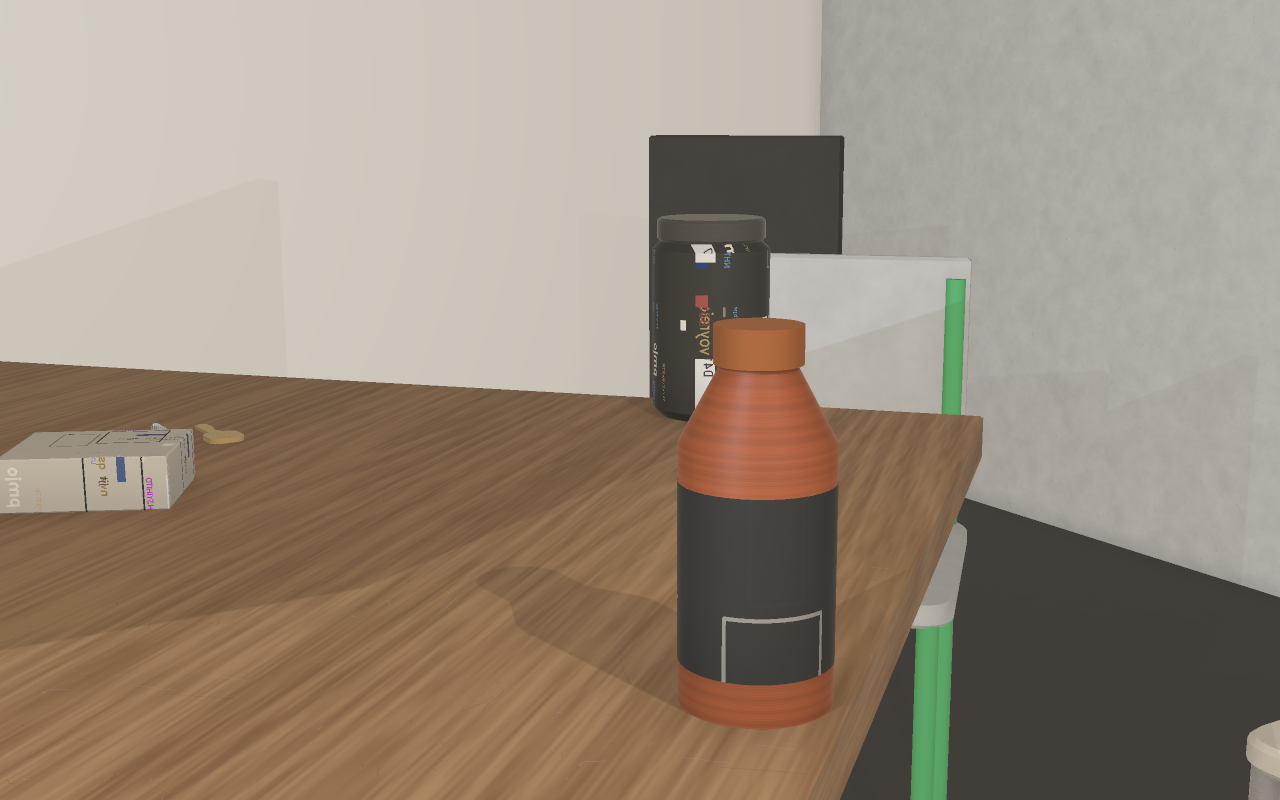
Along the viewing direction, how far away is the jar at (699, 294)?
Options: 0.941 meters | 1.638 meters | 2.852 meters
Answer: 0.941 meters
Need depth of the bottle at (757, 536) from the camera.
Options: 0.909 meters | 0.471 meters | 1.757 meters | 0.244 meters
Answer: 0.471 meters
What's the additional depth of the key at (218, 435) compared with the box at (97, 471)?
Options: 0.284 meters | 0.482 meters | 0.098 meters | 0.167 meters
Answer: 0.167 meters
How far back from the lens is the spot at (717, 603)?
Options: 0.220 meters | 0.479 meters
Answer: 0.479 meters
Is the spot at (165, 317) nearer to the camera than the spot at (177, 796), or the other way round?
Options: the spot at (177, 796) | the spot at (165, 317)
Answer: the spot at (177, 796)
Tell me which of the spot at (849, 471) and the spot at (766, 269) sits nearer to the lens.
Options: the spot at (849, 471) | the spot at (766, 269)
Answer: the spot at (849, 471)
